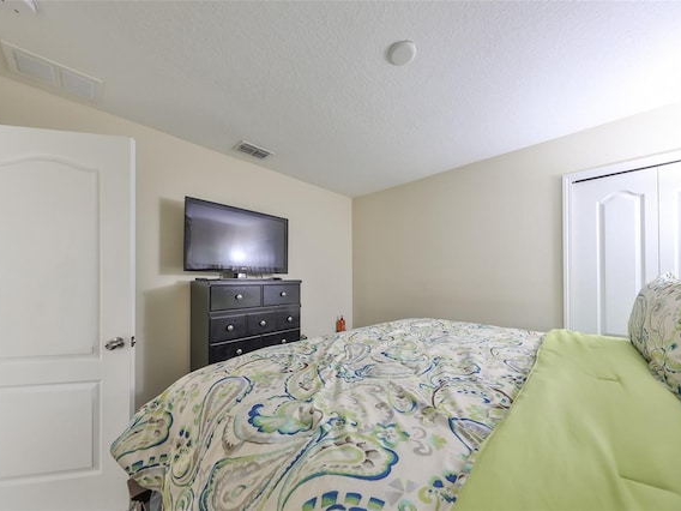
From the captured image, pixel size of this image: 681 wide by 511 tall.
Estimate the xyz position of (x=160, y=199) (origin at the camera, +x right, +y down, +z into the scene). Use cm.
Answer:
(-147, -46, 227)

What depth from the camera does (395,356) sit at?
44.4 inches

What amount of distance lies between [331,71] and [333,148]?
2.99 ft

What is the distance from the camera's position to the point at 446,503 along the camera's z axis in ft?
1.29

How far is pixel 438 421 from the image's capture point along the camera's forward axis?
23.6 inches

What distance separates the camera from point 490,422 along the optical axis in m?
0.60

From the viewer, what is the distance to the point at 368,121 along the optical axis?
2.04 m

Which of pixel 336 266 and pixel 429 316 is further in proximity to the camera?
pixel 336 266

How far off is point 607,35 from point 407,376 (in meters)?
1.86

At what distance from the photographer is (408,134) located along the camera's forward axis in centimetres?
222

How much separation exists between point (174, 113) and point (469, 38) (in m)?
1.94

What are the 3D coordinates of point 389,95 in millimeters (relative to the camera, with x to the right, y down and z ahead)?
(316, -1032, 1753)

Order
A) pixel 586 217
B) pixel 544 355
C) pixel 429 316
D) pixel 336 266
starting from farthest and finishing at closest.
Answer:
pixel 336 266 → pixel 429 316 → pixel 586 217 → pixel 544 355

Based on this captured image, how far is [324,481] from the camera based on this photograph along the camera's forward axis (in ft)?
1.40

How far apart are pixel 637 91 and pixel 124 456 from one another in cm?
311

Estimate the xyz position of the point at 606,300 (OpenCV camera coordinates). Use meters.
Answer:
(2.01, 0.34, 2.02)

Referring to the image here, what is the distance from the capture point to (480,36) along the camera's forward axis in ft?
4.33

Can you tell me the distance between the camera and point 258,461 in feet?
1.72

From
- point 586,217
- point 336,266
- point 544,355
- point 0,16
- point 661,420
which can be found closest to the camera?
point 661,420

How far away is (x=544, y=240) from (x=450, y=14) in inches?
74.7

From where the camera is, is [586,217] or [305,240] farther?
[305,240]

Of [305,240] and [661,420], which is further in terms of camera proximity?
[305,240]

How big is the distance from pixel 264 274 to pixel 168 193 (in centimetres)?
111
